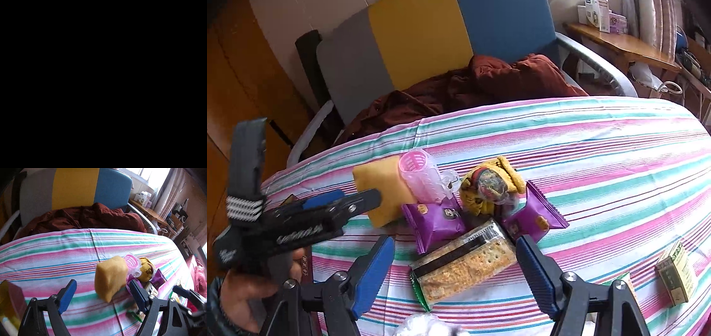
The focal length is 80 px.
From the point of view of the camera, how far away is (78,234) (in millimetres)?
236

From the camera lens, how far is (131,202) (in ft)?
2.73

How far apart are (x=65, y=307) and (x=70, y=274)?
0.10m

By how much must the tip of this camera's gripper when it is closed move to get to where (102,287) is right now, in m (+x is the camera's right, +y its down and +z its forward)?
(-0.001, 0.011, -0.011)

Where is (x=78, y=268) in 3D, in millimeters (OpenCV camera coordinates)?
(-57, 23, 175)

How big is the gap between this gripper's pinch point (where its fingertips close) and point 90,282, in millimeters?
48

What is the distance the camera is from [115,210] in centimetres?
56.6

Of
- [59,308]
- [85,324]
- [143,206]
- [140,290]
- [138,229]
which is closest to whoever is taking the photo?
[59,308]

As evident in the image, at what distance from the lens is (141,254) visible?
263 mm

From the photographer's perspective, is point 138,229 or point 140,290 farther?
point 138,229

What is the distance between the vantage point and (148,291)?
0.17 m

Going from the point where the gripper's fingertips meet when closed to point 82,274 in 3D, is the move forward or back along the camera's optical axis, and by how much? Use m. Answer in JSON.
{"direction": "forward", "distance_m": 0.040}

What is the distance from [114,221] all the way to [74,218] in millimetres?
272

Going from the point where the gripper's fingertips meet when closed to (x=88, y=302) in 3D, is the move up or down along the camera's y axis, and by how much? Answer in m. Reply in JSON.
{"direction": "down", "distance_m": 0.053}

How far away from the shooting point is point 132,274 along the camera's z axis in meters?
0.17

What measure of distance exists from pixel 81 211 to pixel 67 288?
0.58 meters

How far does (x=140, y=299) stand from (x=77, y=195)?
29.71 inches

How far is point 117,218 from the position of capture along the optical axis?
38.6cm

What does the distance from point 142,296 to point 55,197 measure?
0.79 m

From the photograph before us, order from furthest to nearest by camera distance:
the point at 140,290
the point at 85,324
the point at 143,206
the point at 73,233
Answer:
1. the point at 143,206
2. the point at 73,233
3. the point at 85,324
4. the point at 140,290

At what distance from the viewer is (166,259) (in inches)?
12.10

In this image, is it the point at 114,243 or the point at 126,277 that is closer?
the point at 126,277

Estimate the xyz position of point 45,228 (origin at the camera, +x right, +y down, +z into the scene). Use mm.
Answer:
(-307, -161, 318)

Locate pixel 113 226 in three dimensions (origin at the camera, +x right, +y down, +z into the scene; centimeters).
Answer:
(5.9, -17.9, 41.7)

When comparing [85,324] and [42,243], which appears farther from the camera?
[42,243]

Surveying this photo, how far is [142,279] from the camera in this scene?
0.18 meters

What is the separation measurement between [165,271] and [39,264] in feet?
1.42
